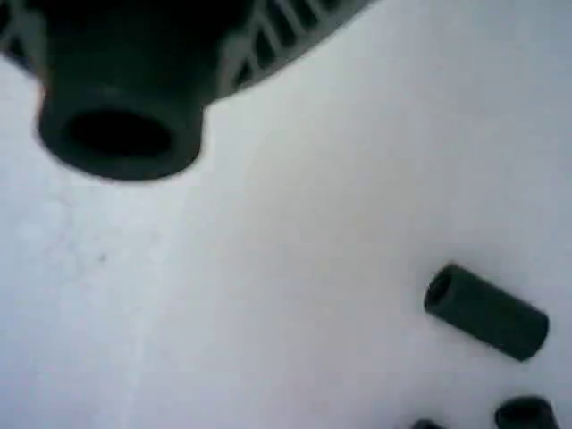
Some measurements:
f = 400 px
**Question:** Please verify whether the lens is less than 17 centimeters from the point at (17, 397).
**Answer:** no

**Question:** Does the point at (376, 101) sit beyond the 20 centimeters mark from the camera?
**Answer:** yes

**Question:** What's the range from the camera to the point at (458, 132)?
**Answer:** ~30.7 centimeters

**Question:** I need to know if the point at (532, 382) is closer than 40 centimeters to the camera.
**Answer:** yes

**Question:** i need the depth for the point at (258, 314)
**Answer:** ~26.8 centimeters

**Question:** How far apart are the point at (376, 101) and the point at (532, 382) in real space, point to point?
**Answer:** ~22.0 centimeters

